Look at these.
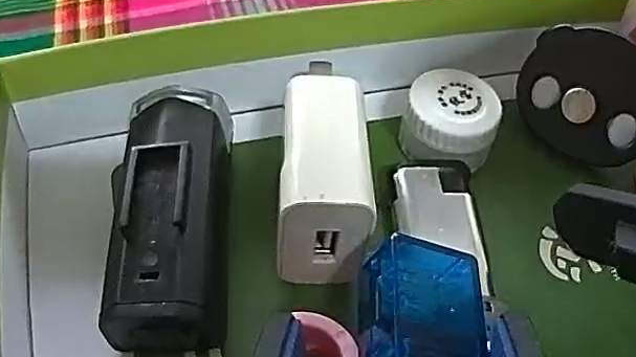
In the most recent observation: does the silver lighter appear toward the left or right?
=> Right.
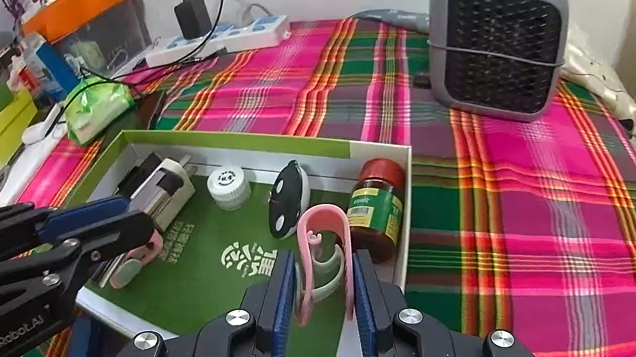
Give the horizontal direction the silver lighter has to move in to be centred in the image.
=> Right.
